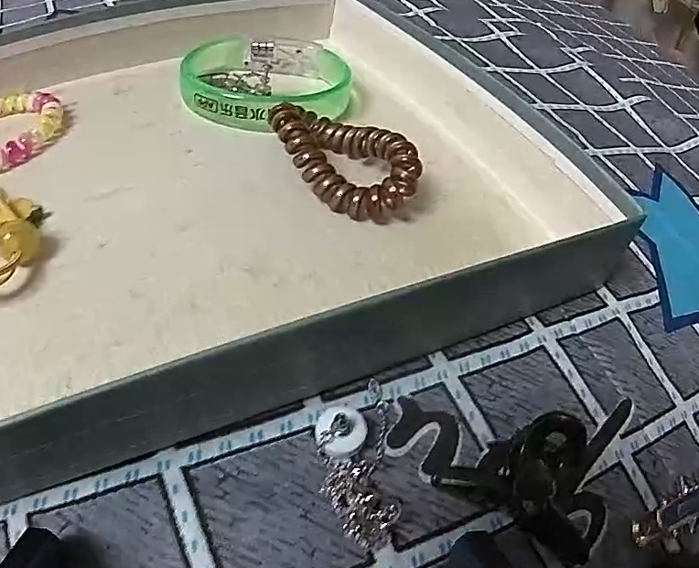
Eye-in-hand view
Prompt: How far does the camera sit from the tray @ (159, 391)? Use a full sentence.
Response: Looking through the camera, the tray @ (159, 391) is about 104 millimetres away.

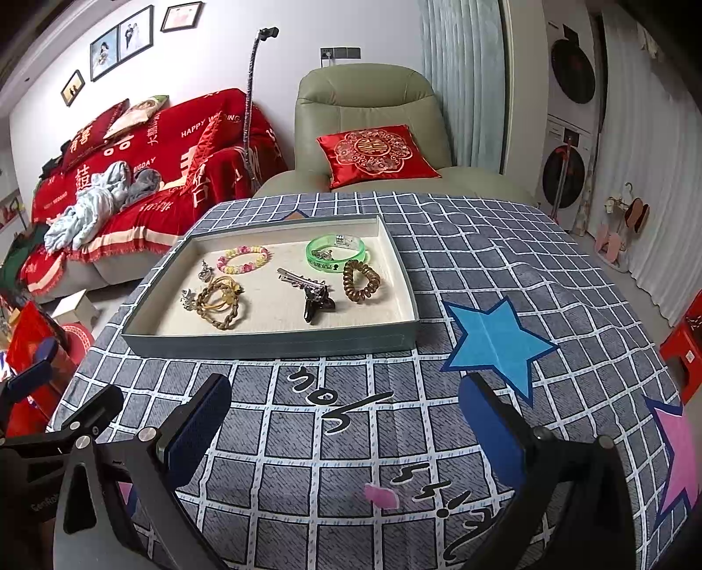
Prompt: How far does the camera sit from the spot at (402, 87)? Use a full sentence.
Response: Looking through the camera, the spot at (402, 87) is about 1035 millimetres away.

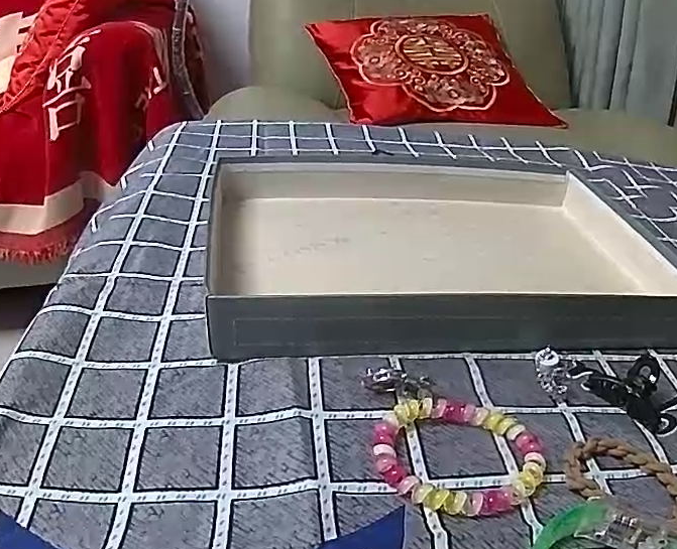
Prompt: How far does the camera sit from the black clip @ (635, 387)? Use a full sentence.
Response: Looking through the camera, the black clip @ (635, 387) is about 274 millimetres away.

